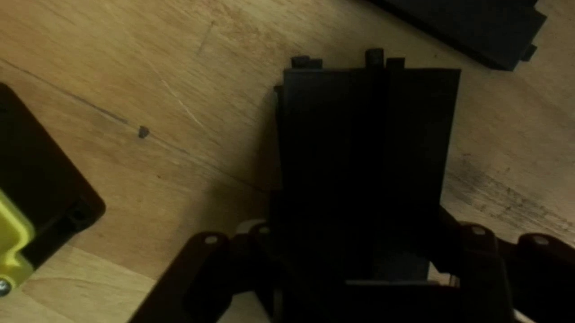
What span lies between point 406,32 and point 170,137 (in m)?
0.124

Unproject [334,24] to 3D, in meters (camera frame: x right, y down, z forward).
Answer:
(0.021, -0.064, 0.151)

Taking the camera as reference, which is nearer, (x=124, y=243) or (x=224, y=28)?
(x=224, y=28)

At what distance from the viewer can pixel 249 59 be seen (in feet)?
0.506

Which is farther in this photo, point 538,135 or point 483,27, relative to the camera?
point 538,135

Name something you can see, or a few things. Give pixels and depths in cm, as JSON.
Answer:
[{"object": "black slab", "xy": [416, 135], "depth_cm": 12.8}]

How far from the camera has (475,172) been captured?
18.0cm

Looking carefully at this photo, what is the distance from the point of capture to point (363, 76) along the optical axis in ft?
0.422

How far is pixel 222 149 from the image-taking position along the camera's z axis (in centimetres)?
16.8

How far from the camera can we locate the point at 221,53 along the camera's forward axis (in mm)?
153

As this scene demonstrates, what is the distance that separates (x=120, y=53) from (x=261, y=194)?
95 mm

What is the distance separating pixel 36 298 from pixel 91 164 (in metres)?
0.093

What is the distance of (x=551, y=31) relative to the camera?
15.8 centimetres

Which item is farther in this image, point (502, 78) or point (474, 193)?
point (474, 193)

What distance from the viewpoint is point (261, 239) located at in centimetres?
11.5

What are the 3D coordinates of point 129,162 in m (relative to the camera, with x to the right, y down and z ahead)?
(-0.081, 0.000, 0.167)

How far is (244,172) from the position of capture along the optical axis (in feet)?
0.566

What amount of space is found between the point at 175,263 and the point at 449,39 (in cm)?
14.5
